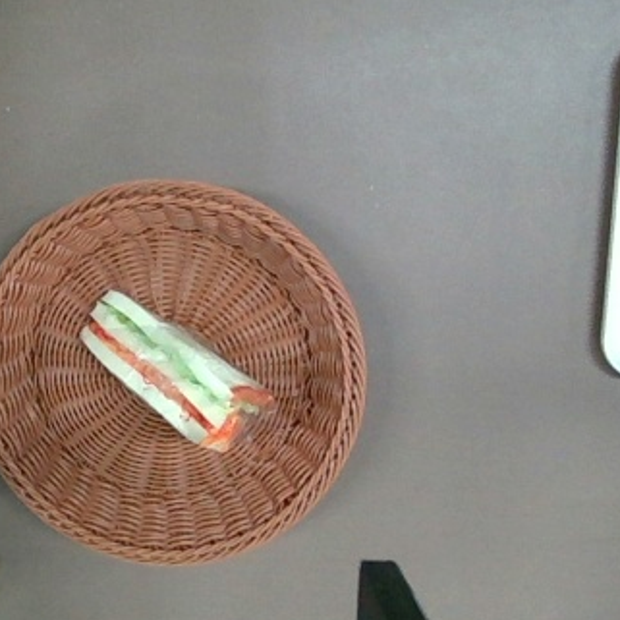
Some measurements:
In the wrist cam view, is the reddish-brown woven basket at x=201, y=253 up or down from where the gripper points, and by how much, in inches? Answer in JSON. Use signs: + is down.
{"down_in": -1.6}
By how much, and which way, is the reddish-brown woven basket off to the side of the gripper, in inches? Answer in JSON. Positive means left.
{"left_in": -0.6}
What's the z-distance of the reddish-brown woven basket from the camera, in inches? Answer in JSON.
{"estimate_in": 22.5}
